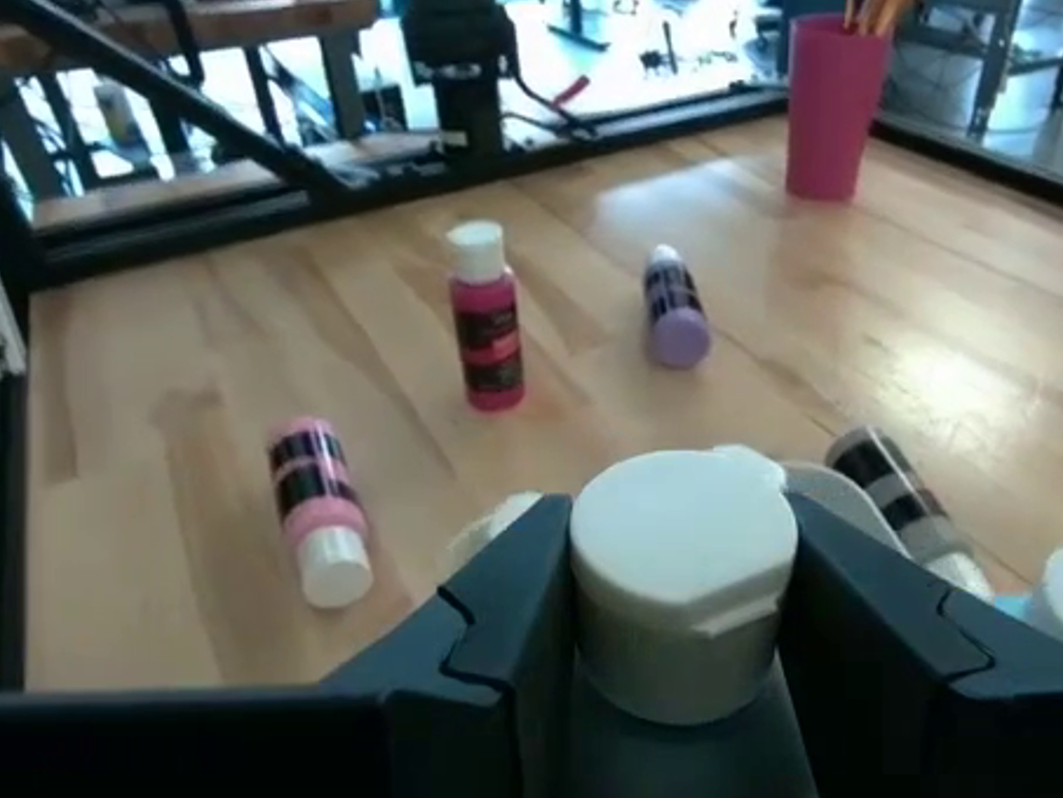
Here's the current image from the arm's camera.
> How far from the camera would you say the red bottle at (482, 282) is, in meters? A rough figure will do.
0.37m.
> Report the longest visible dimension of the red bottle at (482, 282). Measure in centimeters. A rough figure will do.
10cm.
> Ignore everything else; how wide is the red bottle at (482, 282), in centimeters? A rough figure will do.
3cm.
